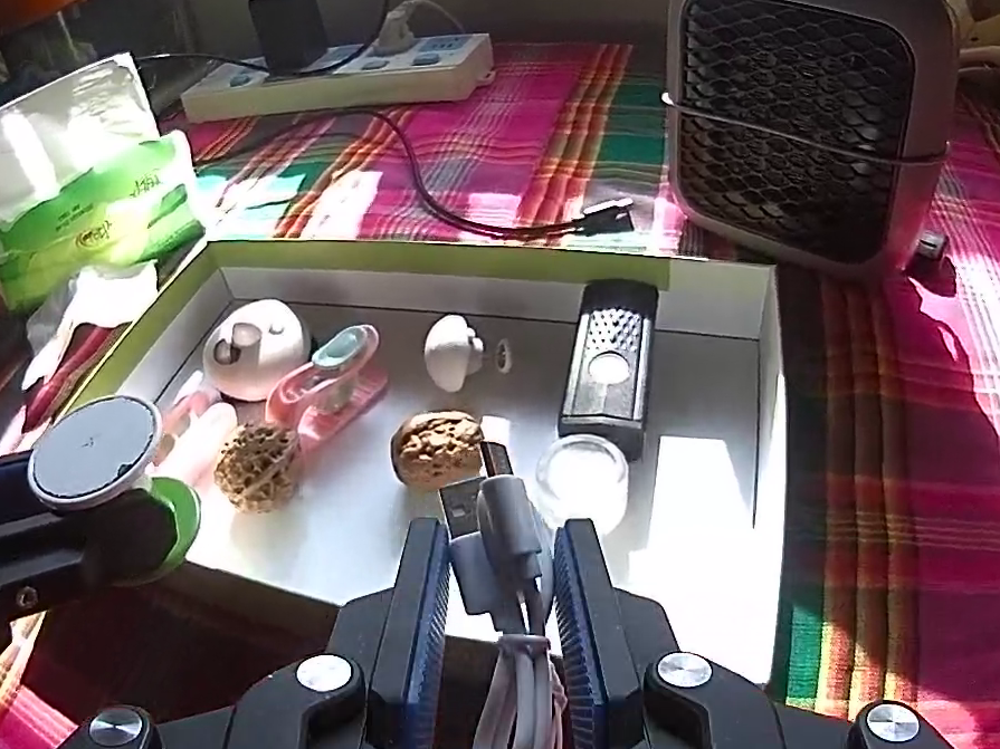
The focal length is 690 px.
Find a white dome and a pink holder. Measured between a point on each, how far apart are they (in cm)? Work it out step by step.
White dome: at (254, 347), depth ~ 25.7 cm
Pink holder: at (332, 377), depth ~ 23.8 cm
Offset in the image plane ~ 3.8 cm
Depth offset = 25.7 - 23.8 = 1.9 cm
Straight-line distance = sqrt(offset in the image plane**2 + depth offset**2) = sqrt(3.8**2 + 1.9**2) = 4.2 cm
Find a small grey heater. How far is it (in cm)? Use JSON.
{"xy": [807, 109], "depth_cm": 22.3}
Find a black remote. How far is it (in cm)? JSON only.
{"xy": [608, 370], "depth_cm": 21.7}
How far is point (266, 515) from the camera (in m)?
0.222
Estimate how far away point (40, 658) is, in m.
0.190
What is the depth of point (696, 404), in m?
0.229
